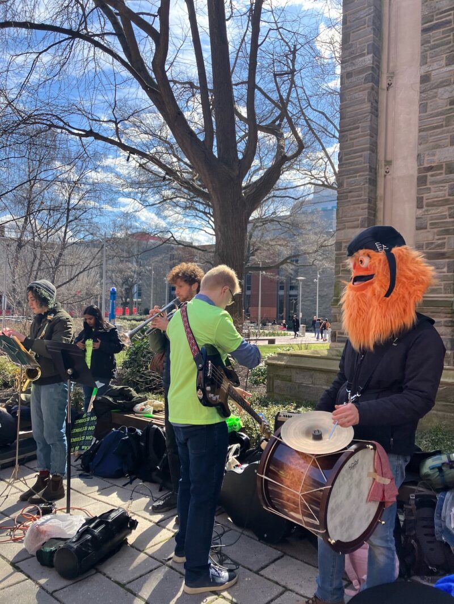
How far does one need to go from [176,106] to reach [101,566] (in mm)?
7835

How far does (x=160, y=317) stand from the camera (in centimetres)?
354

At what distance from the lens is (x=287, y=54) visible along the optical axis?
10.6 meters

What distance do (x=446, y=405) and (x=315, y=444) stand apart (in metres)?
4.02

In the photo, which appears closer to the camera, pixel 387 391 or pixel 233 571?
pixel 387 391

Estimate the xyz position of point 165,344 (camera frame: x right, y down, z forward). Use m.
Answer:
(-0.55, 0.38, 4.05)

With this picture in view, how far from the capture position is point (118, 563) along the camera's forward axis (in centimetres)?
312

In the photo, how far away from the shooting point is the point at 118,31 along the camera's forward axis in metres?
8.84

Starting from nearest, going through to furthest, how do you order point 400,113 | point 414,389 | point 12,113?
point 414,389 < point 400,113 < point 12,113

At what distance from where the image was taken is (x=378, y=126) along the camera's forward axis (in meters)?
7.23

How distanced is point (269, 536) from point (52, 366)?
2.36m

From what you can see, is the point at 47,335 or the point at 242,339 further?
the point at 47,335

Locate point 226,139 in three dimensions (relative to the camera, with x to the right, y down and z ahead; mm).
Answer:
(-17, -3224, 8969)

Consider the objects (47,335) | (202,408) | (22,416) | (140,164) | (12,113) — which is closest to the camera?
(202,408)

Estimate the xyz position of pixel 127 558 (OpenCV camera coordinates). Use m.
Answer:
(-0.70, 1.81, 3.18)

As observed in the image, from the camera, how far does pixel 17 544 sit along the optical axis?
3381mm

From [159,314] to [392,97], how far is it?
571cm

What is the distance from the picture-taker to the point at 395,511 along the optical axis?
237 centimetres

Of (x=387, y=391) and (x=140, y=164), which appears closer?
(x=387, y=391)

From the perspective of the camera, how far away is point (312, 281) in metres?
60.2

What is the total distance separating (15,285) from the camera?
12867mm

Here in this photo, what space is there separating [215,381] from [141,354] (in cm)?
616

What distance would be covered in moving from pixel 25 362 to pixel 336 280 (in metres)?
5.10
